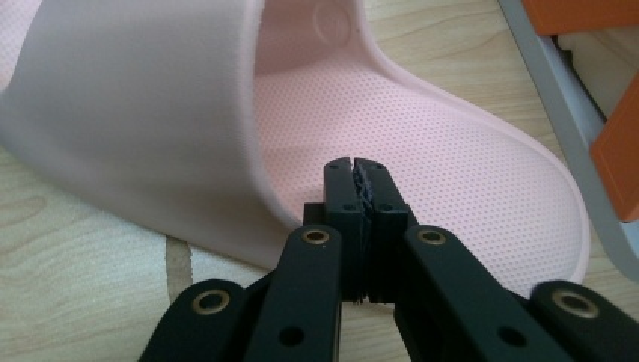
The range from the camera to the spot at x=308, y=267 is 6.3cm.
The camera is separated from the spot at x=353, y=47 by 12.2cm.
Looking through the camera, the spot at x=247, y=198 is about 7.8cm away.
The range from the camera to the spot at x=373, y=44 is 12.1cm.
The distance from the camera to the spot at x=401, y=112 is 12.6cm.
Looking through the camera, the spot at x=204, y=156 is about 8.1cm away.
